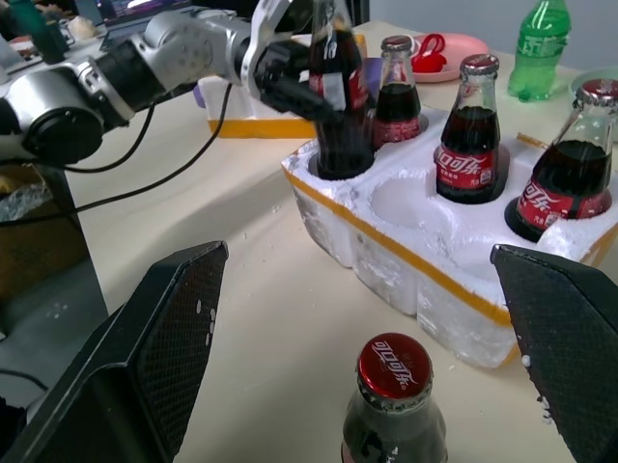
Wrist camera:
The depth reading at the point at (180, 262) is 0.078 metres.
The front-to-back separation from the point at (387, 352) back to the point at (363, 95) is 0.180 metres.
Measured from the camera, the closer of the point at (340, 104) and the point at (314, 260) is the point at (340, 104).
